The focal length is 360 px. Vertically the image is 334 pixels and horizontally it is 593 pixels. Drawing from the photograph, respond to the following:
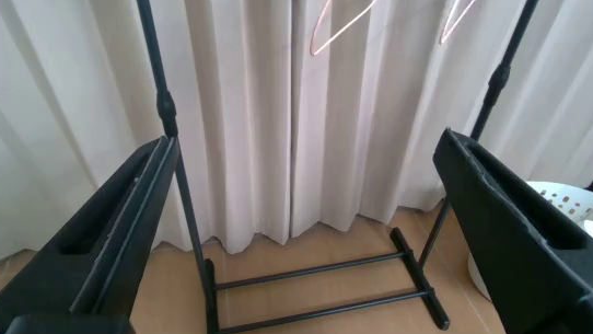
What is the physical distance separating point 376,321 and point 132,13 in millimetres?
1161

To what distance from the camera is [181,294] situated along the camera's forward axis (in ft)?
4.150

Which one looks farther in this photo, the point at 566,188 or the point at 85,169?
the point at 566,188

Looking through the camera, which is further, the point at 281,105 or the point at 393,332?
the point at 393,332

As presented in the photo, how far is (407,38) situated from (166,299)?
115.3 centimetres

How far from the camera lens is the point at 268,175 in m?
1.201

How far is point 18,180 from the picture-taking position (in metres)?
1.063

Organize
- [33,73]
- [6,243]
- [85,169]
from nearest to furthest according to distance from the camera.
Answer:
1. [33,73]
2. [85,169]
3. [6,243]

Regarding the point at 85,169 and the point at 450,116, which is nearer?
the point at 85,169

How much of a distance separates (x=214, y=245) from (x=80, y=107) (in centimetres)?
73.9

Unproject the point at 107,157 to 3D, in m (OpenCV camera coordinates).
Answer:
(-0.558, -0.030, 1.029)

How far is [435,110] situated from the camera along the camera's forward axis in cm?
124.2

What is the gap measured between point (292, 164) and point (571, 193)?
0.965 metres

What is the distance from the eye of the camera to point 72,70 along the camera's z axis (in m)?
0.844

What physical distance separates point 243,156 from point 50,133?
54.6cm

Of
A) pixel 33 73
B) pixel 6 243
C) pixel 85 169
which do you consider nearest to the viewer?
pixel 33 73

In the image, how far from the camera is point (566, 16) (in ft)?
3.418

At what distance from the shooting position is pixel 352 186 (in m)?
1.307

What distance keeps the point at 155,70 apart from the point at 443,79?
918 millimetres

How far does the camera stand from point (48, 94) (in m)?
0.870

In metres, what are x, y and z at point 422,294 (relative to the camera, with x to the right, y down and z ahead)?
(0.440, 0.443, 1.278)

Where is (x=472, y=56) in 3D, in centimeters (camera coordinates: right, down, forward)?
(52.9, -33.5, 109.8)

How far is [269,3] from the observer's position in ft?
2.732
